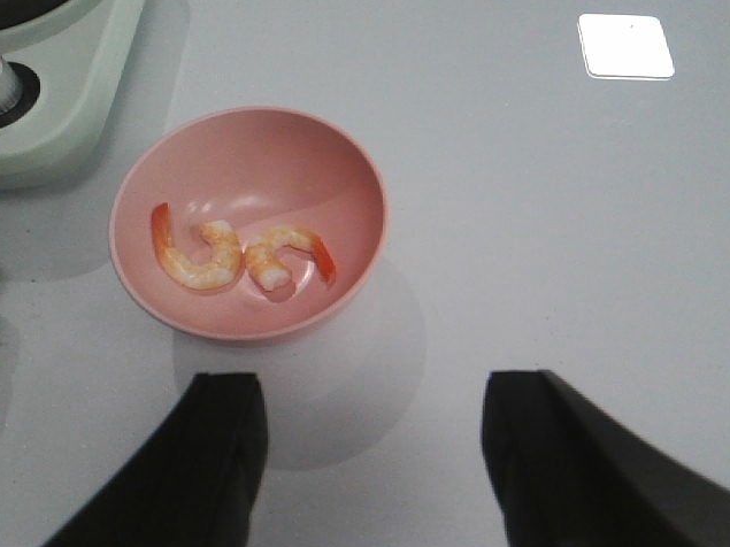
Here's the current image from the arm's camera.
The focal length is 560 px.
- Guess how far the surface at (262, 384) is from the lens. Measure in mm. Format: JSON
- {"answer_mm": 298}
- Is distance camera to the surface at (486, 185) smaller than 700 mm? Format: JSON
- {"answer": true}
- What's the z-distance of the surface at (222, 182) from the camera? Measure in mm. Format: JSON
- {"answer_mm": 323}
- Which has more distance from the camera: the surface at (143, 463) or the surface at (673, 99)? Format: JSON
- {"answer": "surface at (673, 99)"}
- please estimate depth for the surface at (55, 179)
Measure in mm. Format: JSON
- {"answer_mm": 326}
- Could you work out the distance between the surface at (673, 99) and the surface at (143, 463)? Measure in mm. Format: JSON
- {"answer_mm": 425}
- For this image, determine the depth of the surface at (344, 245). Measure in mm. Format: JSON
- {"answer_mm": 317}
